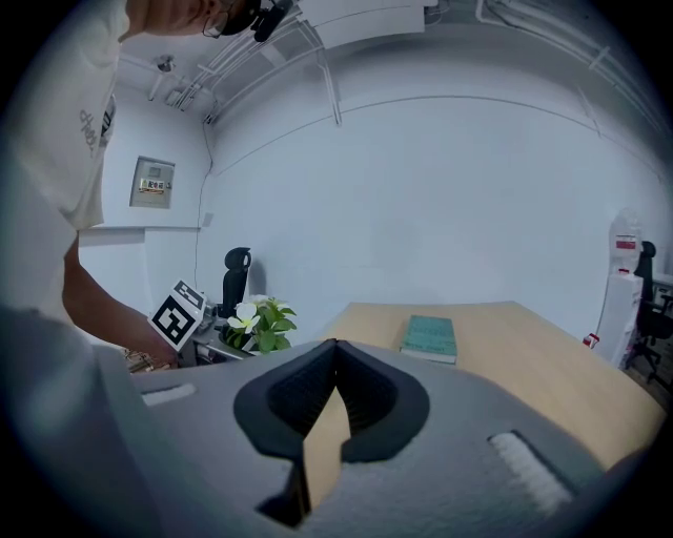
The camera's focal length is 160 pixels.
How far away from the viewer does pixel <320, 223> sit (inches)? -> 41.1 in
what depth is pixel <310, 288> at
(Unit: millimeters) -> 1127 mm
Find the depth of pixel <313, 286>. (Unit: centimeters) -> 111.5 cm
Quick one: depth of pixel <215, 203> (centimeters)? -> 149.6 cm
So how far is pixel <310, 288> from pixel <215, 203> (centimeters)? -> 154.0 cm
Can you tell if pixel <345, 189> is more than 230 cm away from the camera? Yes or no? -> No
